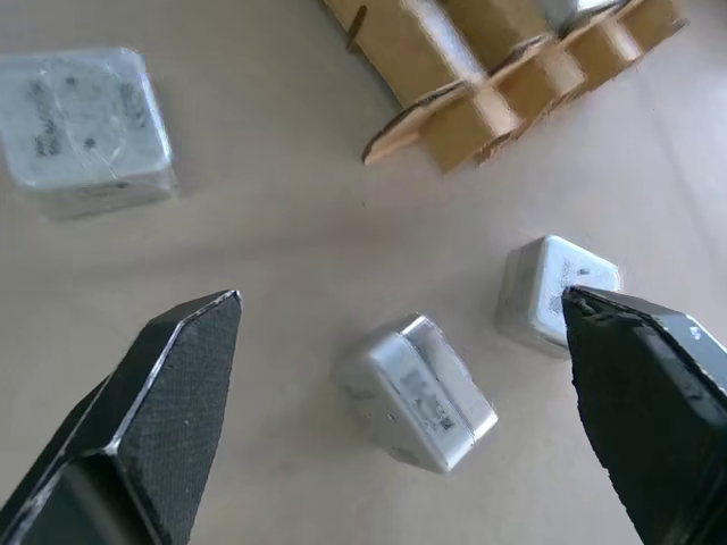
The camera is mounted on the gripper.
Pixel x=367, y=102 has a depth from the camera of 19.0 centimeters.
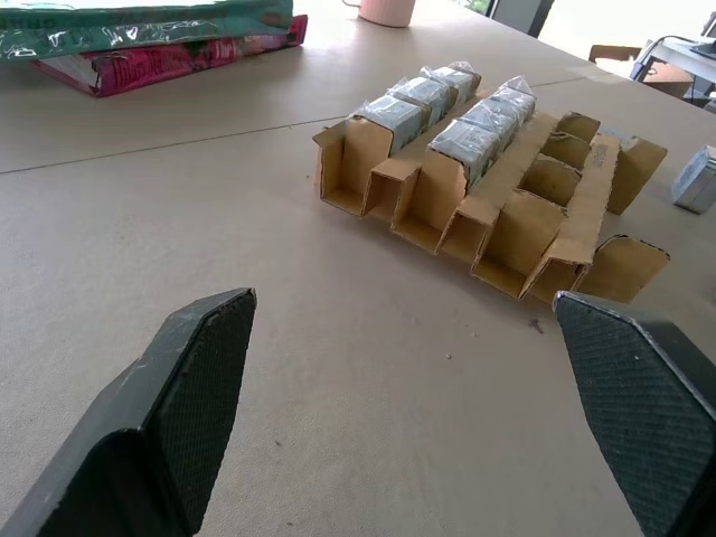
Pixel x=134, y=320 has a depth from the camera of 16.7 centimeters.
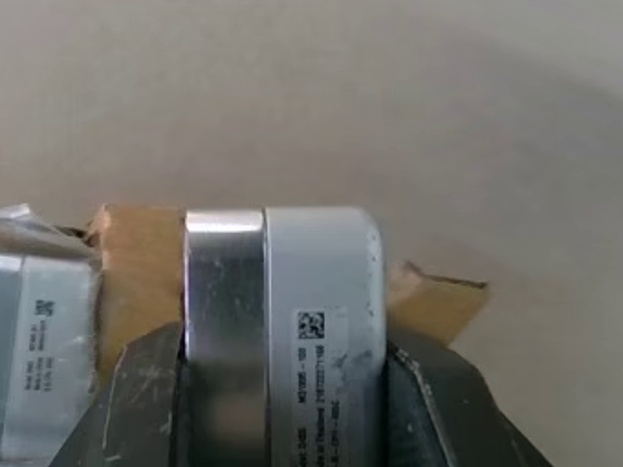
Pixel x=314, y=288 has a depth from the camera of 8.0 centimeters.
